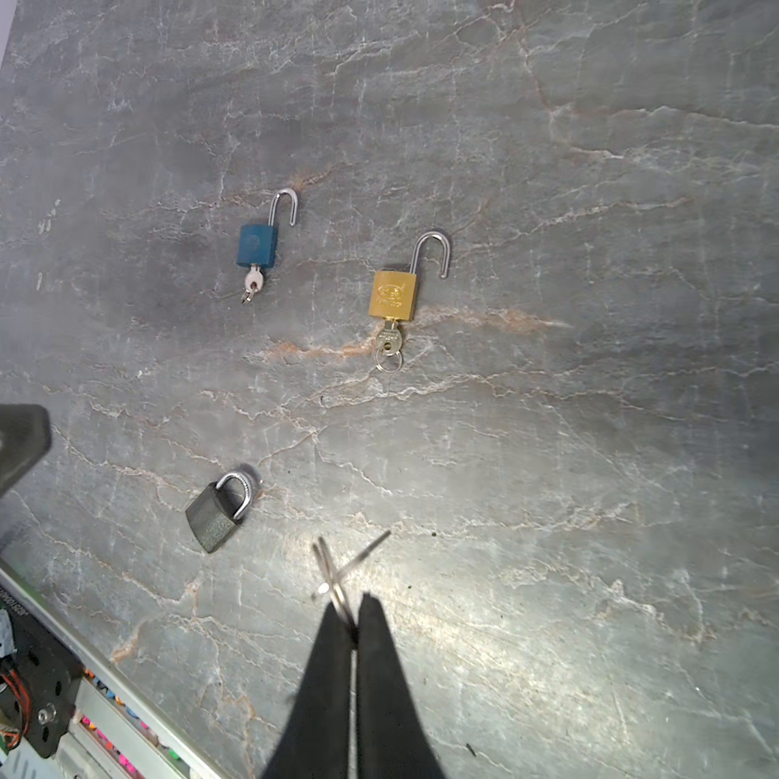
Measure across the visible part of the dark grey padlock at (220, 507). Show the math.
True size ≈ 3.0 cm
Edge pixels: (203, 490), (237, 523)
Size in the image = √((237 − 203)² + (523 − 490)²) = 47 px
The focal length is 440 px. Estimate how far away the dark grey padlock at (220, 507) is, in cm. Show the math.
Depth = focal length × true size ÷ size in the image = 440 × 3.0 ÷ 47 = 28.1 cm
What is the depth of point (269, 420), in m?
0.28
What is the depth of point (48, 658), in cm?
33.6
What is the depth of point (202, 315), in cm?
31.1
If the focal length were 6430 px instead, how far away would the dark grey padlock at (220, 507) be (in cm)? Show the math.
Depth = focal length × true size ÷ size in the image = 6430 × 3.0 ÷ 47 = 410.4 cm
